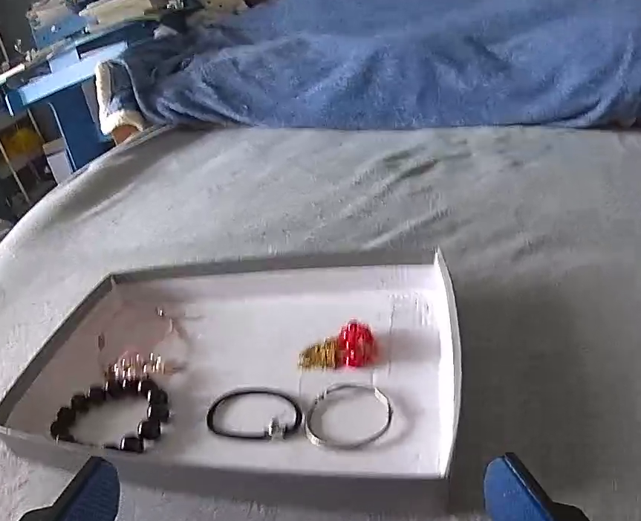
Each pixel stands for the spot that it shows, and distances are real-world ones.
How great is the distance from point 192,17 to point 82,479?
1.721 m

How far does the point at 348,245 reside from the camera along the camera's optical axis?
43.7cm

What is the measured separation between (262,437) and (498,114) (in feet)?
2.419

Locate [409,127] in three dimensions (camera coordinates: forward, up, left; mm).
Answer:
(833, 255, -168)

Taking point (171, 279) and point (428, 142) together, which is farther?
point (428, 142)

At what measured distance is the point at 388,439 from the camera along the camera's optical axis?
23.0 cm

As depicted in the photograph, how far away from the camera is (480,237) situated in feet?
1.353

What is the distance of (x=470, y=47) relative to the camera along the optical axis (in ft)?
2.614

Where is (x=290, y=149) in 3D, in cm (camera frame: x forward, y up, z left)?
(76.4, 18.9, 5.0)

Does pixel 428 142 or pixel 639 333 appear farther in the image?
pixel 428 142

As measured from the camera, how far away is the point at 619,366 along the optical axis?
9.65 inches

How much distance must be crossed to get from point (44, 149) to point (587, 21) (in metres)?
2.095

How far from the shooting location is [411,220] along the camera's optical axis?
1.504 feet

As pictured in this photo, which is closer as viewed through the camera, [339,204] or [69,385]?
[69,385]

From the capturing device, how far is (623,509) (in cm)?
16.3

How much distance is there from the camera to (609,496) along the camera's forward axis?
0.565 ft

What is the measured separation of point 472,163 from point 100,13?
3.759 ft

